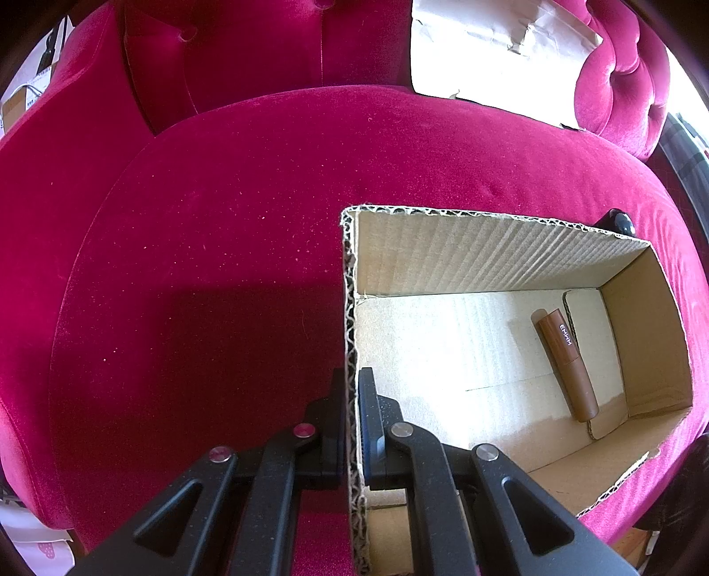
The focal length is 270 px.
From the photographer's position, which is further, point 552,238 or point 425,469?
point 552,238

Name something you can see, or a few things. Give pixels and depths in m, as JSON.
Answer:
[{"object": "brown tube", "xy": [567, 368], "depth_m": 0.118}, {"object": "open cardboard box", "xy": [488, 253], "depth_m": 0.109}]

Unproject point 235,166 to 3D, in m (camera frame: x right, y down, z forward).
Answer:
(-0.096, -0.117, 0.192)

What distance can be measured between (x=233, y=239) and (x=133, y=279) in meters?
0.087

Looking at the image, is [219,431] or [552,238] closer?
[552,238]

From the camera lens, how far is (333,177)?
0.182 meters

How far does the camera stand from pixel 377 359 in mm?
132

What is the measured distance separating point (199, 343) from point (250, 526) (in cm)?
11.5

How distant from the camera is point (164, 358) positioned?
0.428ft

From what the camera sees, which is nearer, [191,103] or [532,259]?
[532,259]

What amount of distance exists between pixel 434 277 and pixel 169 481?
0.182 meters

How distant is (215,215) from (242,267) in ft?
0.184

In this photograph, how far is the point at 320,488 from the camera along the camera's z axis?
0.063m

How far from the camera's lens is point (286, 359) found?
13.1 centimetres

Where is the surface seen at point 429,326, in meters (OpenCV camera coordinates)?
(0.041, 0.011, 0.138)

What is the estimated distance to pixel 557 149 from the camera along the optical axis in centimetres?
21.5

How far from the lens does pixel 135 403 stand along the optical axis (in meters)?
0.119

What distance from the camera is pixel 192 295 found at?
0.146 m
